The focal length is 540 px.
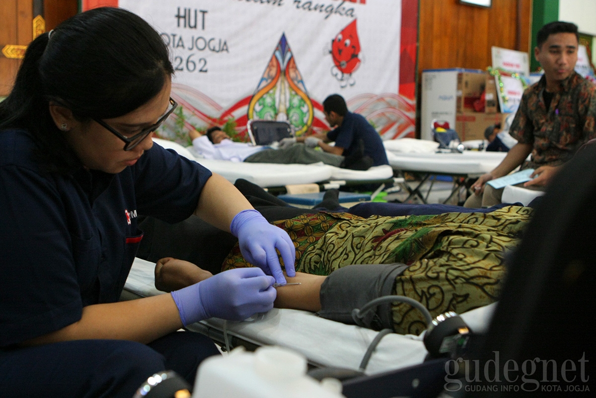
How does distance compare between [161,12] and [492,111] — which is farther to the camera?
[492,111]

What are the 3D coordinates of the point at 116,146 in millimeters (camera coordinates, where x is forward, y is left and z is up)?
(962, 325, 95)

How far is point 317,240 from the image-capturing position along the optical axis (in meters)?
1.51

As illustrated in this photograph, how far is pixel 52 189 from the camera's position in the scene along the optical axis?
879 mm

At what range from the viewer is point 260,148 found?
14.9 feet

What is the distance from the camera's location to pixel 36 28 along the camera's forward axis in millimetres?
4340

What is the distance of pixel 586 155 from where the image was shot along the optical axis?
0.38 metres

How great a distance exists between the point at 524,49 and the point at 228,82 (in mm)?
5929

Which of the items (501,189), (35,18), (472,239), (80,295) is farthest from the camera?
(35,18)

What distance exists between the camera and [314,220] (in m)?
1.58

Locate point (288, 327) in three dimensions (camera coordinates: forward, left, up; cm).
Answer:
(110, 2, -27)

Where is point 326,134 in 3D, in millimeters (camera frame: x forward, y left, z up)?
(5543, -291, 663)

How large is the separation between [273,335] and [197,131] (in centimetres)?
448

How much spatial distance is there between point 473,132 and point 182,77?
4245 millimetres

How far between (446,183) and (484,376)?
23.7ft

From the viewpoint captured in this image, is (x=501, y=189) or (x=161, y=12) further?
(x=161, y=12)

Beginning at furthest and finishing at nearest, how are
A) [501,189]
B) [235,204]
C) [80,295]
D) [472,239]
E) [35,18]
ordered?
[35,18] > [501,189] > [235,204] > [472,239] > [80,295]

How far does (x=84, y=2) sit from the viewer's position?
14.5 feet

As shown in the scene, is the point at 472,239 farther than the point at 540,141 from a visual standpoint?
No

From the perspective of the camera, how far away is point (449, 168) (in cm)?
414

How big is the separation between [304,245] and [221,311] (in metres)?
0.52

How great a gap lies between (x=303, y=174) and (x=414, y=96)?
4.64 metres

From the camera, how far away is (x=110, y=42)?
881 mm
